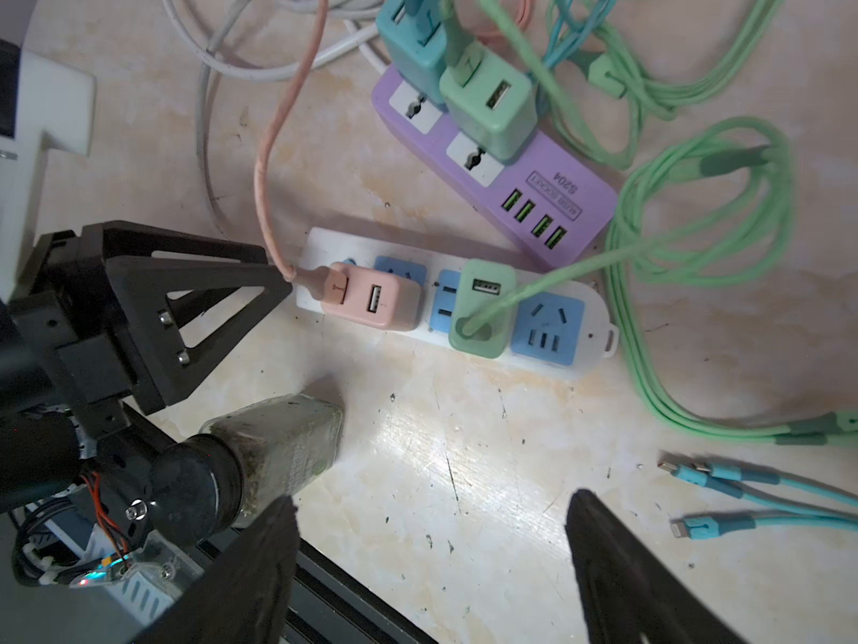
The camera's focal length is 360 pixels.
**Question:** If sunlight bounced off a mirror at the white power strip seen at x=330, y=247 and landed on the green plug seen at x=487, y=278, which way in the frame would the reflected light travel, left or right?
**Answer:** right

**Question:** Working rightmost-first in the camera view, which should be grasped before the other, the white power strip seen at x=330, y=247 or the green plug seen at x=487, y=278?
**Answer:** the green plug

